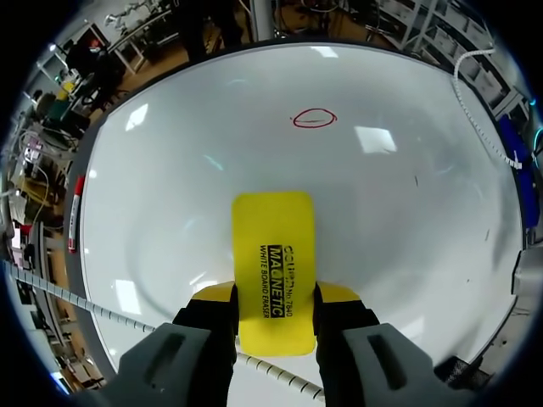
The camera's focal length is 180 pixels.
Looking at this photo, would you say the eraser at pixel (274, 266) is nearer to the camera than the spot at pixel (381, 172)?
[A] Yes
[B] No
A
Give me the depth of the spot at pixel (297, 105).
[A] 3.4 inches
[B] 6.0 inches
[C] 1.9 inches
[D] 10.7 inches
B
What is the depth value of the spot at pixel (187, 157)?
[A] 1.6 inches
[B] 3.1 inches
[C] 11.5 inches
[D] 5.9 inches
D
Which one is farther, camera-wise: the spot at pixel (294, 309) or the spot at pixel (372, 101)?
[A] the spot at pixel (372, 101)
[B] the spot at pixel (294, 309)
A
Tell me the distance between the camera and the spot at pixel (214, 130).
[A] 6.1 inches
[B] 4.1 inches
A
